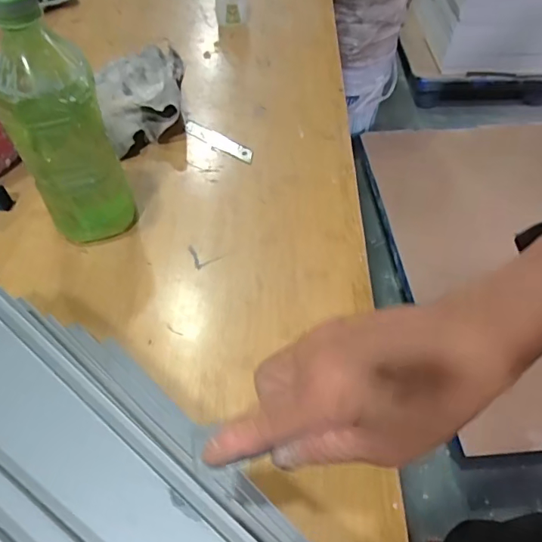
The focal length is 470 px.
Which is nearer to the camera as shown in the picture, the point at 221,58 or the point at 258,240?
the point at 258,240

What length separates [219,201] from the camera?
0.47 m

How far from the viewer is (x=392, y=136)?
57.97 inches

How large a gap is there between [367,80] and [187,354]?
121.0 cm

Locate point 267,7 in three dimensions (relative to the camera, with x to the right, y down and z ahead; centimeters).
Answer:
(-0.5, -38.5, 67.9)

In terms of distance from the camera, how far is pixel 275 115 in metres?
0.55

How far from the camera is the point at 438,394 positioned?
0.19 meters

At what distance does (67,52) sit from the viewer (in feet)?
1.10

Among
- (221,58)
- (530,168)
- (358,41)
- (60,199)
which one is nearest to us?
(60,199)

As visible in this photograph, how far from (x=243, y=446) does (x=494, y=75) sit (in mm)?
1862

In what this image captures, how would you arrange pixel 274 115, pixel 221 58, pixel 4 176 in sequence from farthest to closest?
pixel 221 58 > pixel 274 115 > pixel 4 176

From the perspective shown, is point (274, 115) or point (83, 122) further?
point (274, 115)

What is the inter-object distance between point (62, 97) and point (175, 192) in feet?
0.56

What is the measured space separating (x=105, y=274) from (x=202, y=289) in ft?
0.30

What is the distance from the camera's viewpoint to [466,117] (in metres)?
1.78

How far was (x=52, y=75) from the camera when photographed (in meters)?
0.32

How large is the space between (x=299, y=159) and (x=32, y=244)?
0.925 feet

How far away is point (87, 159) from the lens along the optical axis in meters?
0.37

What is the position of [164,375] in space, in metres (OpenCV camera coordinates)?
(-0.084, 0.082, 0.374)

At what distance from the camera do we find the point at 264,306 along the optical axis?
40.4cm

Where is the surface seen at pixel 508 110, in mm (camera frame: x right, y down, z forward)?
(897, -607, 1792)

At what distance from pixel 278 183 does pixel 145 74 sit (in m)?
0.24

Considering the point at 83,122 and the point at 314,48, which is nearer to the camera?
the point at 83,122
